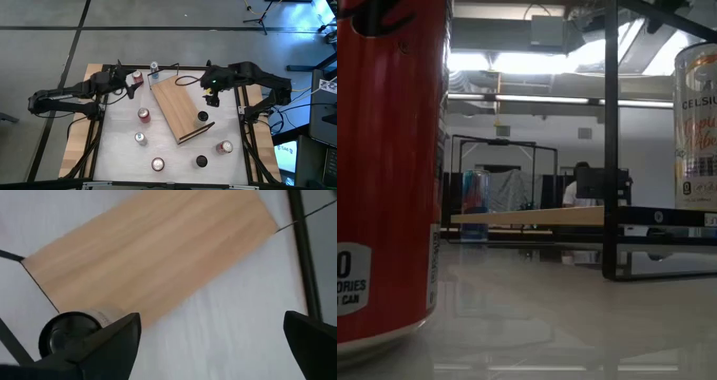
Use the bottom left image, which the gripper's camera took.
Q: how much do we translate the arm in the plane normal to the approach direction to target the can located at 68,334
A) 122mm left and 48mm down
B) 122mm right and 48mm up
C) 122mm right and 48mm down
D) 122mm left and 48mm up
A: A
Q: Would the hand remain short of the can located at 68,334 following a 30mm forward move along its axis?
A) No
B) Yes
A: B
